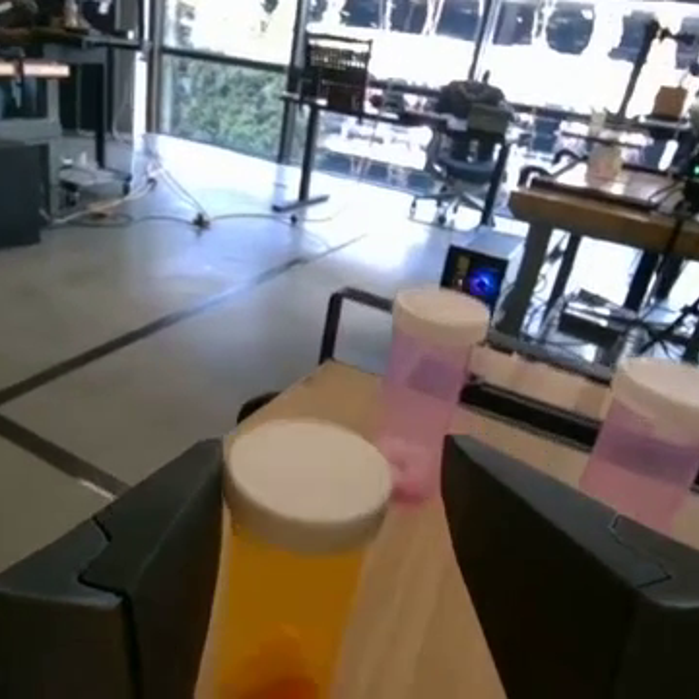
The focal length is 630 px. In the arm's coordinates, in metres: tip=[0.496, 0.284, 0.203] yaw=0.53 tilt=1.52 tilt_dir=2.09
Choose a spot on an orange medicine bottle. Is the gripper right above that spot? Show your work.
Orange medicine bottle: at (309, 482)
Going straight down, the gripper lands at: (332, 465)
Error right in the image ~ -0.005 m
Error up in the image ~ -0.013 m
Image right, in the arm's axes = (cos(yaw), sin(yaw)) = (cos(0.53), sin(0.53)) = (0.863, 0.506)
Image up, in the arm's axes = (-sin(yaw), cos(yaw)) = (-0.506, 0.863)
Move = error right * image right + error up * image up = -0.005 * (0.863, 0.506) + (-0.013) * (-0.506, 0.863) = (0.002, -0.014) m
New position = tip + move = (0.496, 0.284) + (0.002, -0.014) = (0.498, 0.270) m
Length of the move = sqrt(0.002**2 + (-0.014)**2) = 0.014 m
Lined up (within 0.02 m)? 0.014 < 0.02, so yes
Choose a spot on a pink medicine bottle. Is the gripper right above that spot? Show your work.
Pink medicine bottle: at (437, 317)
Going straight down, the gripper lands at: (332, 465)
Error right in the image ~ 0.033 m
Error up in the image ~ 0.066 m
Image right, in the arm's axes = (cos(yaw), sin(yaw)) = (cos(0.53), sin(0.53)) = (0.863, 0.506)
Image up, in the arm's axes = (-sin(yaw), cos(yaw)) = (-0.506, 0.863)
Move = error right * image right + error up * image up = 0.033 * (0.863, 0.506) + 0.066 * (-0.506, 0.863) = (-0.005, 0.074) m
New position = tip + move = (0.496, 0.284) + (-0.005, 0.074) = (0.491, 0.358) m
Length of the move = sqrt((-0.005)**2 + 0.074**2) = 0.074 m
Lined up (within 0.02 m)? 0.074 >= 0.02, so no
